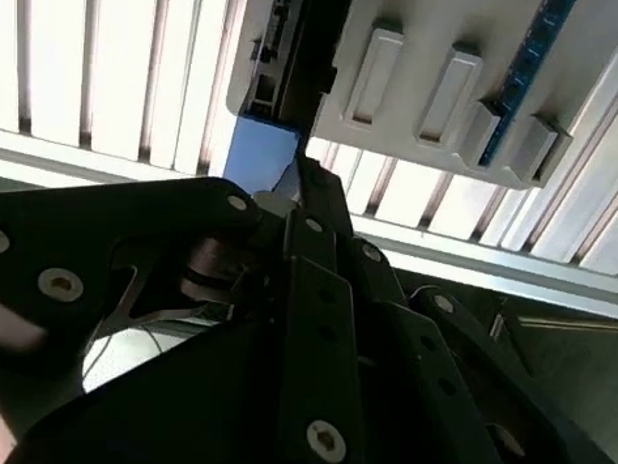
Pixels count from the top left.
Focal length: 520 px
How far from the camera would you say the spot at pixel (576,320) is? -> 50.3 inches.
what is distance of the spot at pixel (293,133) to the camera -> 6.5 inches.
How far is the spot at pixel (177,191) from me, looking through this camera? -> 4.1 inches.
Guess how far the spot at pixel (540,341) is from the lens. -> 54.5 inches.
Looking at this photo, what's the depth of the spot at pixel (285,220)? -> 5.0 inches.
